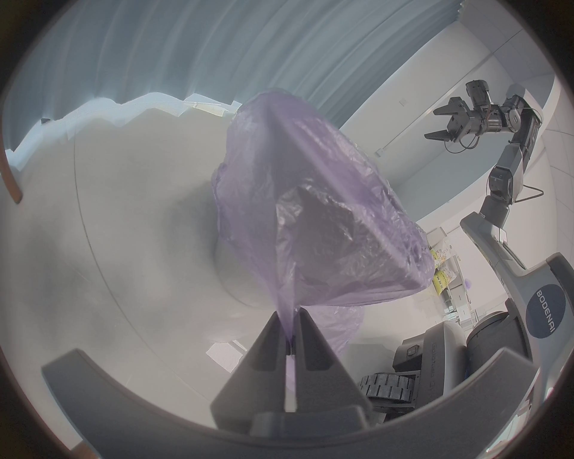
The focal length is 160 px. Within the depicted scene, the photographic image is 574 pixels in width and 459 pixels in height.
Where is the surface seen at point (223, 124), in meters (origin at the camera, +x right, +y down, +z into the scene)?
(-0.269, -0.448, 0.546)

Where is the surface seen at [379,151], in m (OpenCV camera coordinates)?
(1.066, -0.902, 1.501)

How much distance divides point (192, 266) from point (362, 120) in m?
2.02

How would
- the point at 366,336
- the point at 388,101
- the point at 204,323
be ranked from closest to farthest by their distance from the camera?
1. the point at 204,323
2. the point at 366,336
3. the point at 388,101

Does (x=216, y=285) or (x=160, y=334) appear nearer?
(x=160, y=334)

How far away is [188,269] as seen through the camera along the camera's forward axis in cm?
22.1

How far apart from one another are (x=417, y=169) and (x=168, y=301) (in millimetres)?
2189

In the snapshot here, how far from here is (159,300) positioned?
171mm

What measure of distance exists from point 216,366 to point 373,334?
43.9 centimetres

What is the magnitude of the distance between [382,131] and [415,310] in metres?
1.75

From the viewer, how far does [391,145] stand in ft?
4.59

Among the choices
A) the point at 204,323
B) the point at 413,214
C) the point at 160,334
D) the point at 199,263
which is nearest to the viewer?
the point at 160,334

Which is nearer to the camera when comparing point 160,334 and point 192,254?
point 160,334

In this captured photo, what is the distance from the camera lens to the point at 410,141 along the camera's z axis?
50.38 inches

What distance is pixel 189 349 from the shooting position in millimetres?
160

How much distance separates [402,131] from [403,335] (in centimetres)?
188.6

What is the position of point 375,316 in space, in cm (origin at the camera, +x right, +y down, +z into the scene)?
(29.0, 28.2, 42.7)

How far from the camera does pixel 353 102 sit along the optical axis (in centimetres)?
117.4

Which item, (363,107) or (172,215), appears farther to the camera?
(363,107)

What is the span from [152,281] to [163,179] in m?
0.22

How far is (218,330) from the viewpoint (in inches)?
7.88

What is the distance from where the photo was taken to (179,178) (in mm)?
298

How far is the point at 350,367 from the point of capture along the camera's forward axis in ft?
0.91
